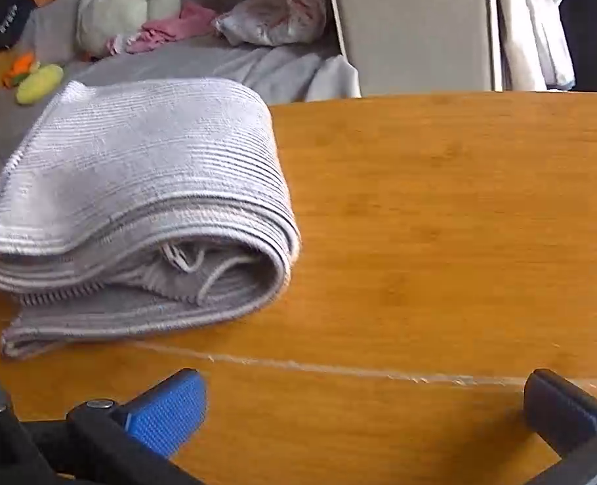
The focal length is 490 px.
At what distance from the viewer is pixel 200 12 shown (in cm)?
129.8

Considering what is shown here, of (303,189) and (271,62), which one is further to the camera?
(271,62)

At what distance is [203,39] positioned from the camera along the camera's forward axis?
1154 mm

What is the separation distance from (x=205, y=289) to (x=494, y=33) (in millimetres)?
658

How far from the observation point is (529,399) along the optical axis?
13.2 centimetres

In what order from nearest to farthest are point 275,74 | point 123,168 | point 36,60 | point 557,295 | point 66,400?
point 557,295
point 66,400
point 123,168
point 275,74
point 36,60

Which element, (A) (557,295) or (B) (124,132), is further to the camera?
(B) (124,132)

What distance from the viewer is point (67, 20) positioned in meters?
1.666

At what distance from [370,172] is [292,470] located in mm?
191

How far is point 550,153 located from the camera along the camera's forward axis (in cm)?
26.7

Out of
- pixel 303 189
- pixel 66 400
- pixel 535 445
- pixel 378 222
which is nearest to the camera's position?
pixel 535 445

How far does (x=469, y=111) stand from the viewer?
33.4cm

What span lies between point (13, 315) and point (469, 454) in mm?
270

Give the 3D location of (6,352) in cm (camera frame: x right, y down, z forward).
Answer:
(-16.0, 5.7, 22.6)

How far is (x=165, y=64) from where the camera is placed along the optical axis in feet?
3.528

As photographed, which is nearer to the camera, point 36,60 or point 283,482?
point 283,482

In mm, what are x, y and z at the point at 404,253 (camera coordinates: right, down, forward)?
(50, 5, 227)

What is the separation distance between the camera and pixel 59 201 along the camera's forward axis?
8.73 inches

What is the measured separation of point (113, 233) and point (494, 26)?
66.7 centimetres

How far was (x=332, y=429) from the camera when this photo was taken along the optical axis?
0.161m

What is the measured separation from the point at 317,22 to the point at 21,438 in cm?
86.7

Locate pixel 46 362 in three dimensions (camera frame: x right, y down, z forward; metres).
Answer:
(-0.132, 0.060, 0.225)

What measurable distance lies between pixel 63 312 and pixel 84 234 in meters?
0.050
